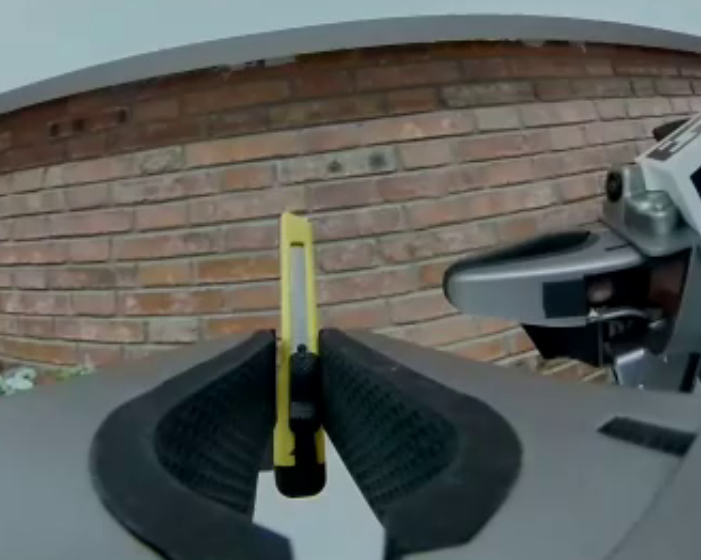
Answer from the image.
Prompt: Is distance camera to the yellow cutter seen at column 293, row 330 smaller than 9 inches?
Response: yes

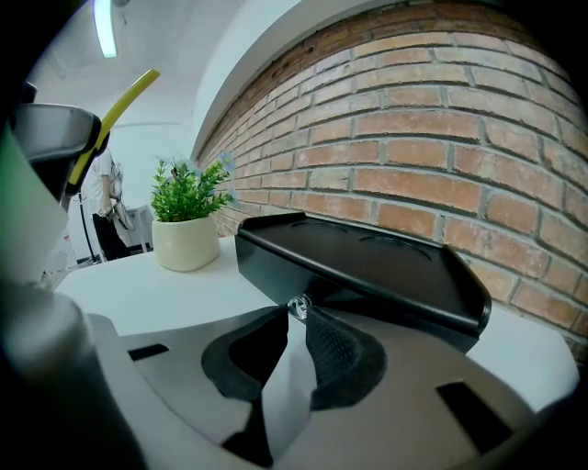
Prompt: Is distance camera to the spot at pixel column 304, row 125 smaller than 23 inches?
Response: yes

